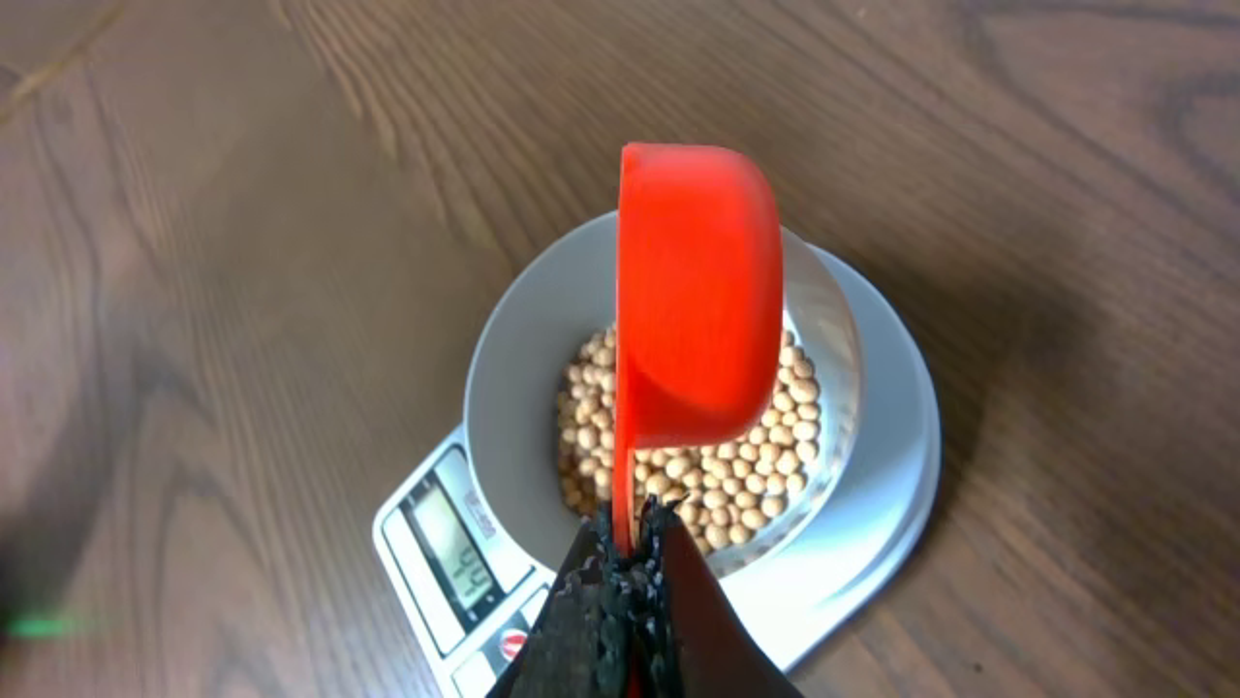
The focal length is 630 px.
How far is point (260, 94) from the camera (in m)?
0.49
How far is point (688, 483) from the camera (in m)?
0.20
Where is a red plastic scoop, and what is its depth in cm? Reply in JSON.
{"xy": [700, 254], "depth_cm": 9.9}
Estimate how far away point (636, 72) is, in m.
0.35
